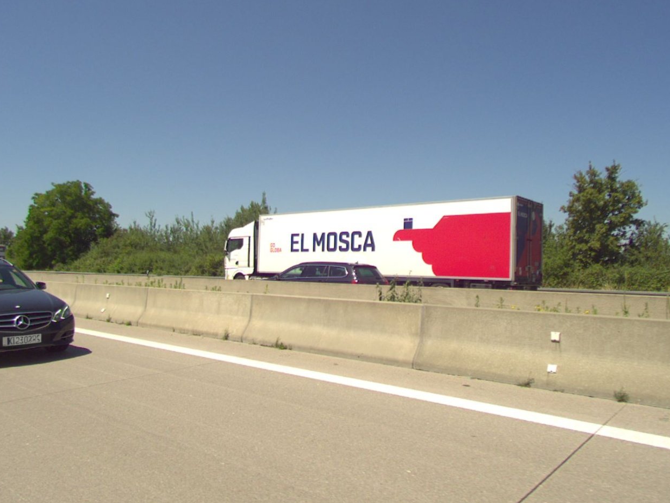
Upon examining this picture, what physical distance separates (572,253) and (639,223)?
17336 millimetres

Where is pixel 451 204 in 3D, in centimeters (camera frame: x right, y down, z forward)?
(442, -174, 2051)

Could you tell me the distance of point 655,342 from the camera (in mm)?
5541

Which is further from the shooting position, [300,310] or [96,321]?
[96,321]

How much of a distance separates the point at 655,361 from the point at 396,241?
54.5 feet

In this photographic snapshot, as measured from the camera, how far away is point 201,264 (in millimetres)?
50770

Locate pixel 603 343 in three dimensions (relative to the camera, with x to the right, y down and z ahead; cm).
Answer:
(287, 96, 583)

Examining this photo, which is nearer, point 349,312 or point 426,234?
point 349,312

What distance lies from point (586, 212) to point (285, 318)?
12649mm

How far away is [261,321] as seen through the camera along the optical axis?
9.29 metres

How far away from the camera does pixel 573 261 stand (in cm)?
1766

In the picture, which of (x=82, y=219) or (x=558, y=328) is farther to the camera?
(x=82, y=219)

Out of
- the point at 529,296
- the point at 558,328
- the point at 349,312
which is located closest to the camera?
the point at 558,328

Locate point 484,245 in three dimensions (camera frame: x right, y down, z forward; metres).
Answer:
(5.40, -0.23, 19.62)

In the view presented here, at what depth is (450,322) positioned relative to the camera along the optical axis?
6.93 meters

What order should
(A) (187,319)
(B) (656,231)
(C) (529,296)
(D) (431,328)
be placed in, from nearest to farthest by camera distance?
1. (D) (431,328)
2. (C) (529,296)
3. (A) (187,319)
4. (B) (656,231)

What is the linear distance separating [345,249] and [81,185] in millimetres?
62502

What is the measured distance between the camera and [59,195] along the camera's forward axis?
72.8 metres

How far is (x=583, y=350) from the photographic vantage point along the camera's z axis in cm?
600

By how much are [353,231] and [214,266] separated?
94.3 feet

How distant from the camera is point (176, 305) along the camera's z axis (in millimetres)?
10950

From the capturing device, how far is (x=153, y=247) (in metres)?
62.1

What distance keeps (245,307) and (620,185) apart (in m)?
28.6
